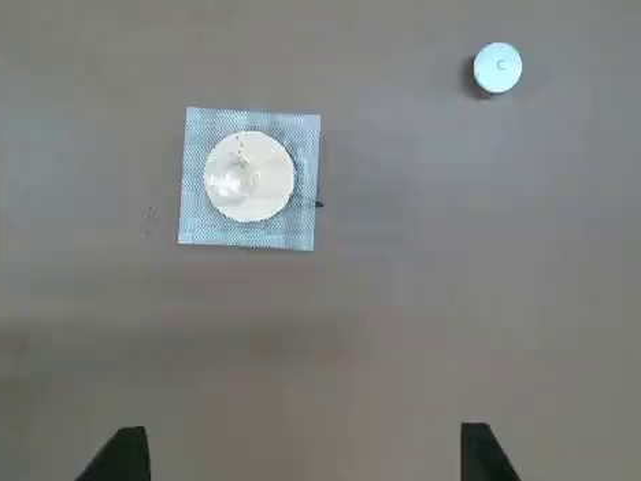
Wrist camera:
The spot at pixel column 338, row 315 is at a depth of 62.9 cm.
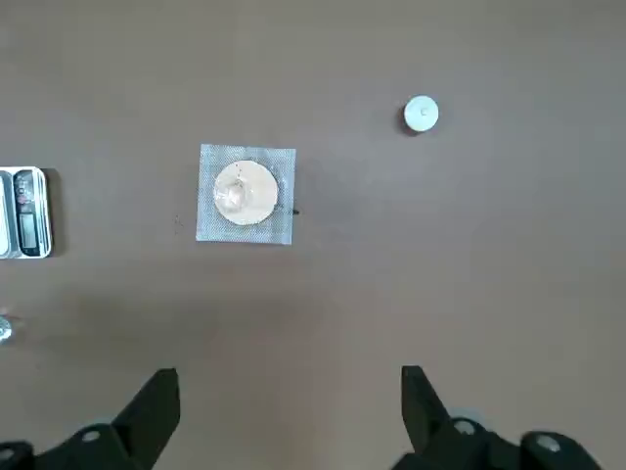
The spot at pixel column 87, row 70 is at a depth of 60.8 cm.
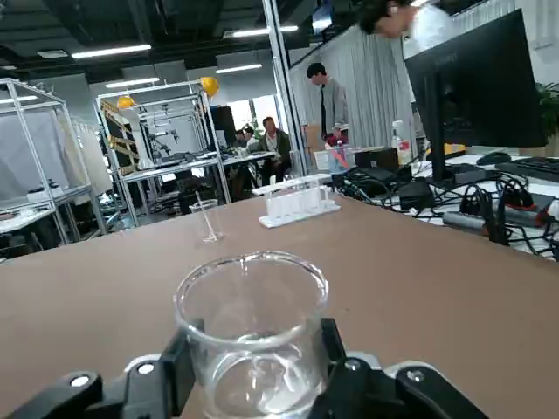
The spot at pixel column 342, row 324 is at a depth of 42.5 cm.
